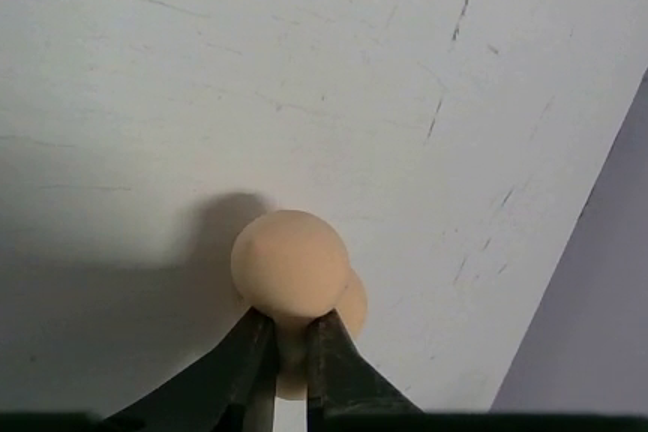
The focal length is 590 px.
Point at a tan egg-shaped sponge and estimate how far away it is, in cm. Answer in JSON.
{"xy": [288, 258], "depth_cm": 12.3}
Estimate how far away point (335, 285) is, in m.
0.129
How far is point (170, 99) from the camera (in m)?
0.117
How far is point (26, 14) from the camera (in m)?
0.091
